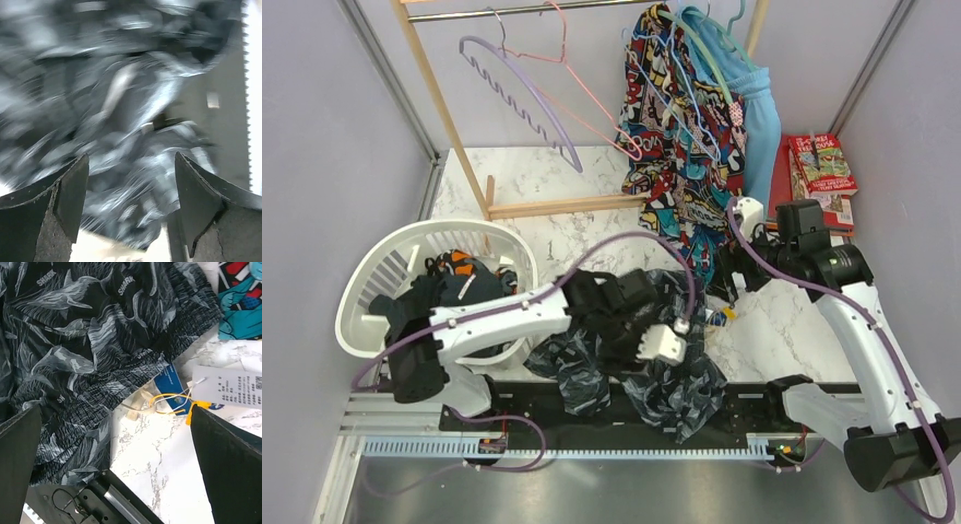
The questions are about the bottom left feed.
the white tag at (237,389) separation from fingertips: 21.7 cm.
